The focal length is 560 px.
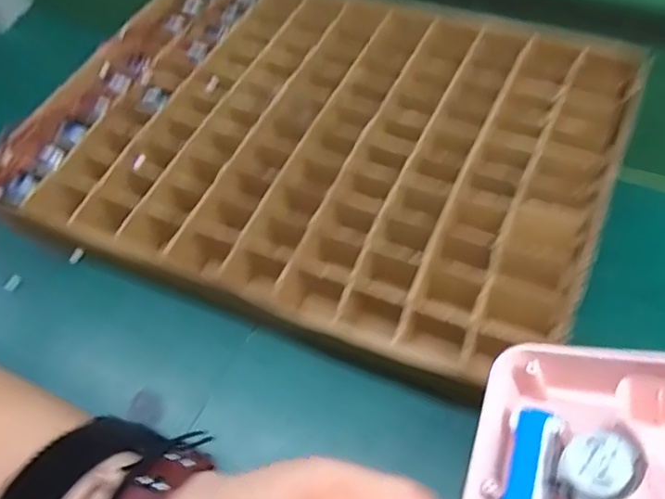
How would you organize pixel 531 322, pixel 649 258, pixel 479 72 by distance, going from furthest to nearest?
1. pixel 479 72
2. pixel 649 258
3. pixel 531 322

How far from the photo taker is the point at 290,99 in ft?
1.428

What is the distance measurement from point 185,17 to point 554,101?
1.060ft

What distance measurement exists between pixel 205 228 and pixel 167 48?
185mm

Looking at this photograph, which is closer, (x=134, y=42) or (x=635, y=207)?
(x=635, y=207)

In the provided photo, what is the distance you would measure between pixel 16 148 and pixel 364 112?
0.832ft

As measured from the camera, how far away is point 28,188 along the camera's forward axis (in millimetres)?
425

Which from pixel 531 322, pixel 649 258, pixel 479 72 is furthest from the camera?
pixel 479 72

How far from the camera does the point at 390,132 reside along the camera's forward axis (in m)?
0.409

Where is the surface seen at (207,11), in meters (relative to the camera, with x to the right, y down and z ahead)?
(-0.104, -0.201, 0.497)

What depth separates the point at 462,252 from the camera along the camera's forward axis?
35.0cm

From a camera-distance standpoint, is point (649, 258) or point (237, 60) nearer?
point (649, 258)

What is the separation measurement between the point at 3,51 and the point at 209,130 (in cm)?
96.7

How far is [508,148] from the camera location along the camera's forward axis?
37.5 centimetres

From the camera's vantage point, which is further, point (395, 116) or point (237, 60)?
point (237, 60)

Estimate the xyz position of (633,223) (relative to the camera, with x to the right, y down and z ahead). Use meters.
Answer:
(0.217, -0.019, 0.382)

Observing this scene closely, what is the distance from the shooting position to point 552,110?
386 millimetres

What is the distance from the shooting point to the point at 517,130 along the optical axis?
0.381m

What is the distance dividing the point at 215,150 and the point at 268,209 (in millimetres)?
80

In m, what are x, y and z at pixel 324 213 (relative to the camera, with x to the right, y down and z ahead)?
(-0.005, -0.023, 0.369)

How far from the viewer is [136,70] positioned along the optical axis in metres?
0.472

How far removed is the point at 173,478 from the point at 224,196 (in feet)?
0.789

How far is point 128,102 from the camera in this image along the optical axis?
0.451 meters
